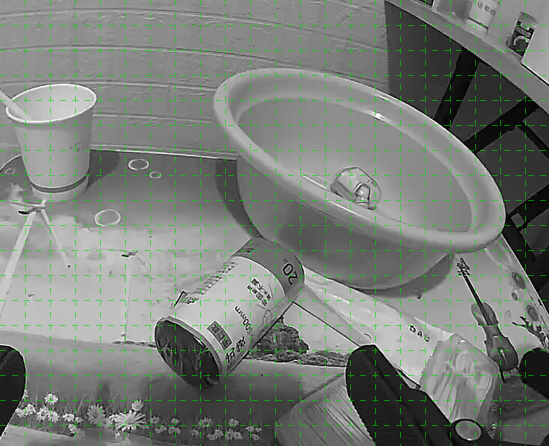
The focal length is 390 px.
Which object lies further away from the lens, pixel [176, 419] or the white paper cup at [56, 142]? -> the white paper cup at [56, 142]
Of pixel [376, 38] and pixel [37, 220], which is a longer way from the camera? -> pixel [376, 38]
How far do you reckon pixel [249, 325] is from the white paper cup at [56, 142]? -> 191 mm
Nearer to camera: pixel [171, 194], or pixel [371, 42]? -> pixel [171, 194]
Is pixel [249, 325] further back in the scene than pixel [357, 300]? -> no
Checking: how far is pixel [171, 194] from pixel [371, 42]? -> 591 mm
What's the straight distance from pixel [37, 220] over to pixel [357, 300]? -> 253 mm
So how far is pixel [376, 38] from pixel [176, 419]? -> 757 mm
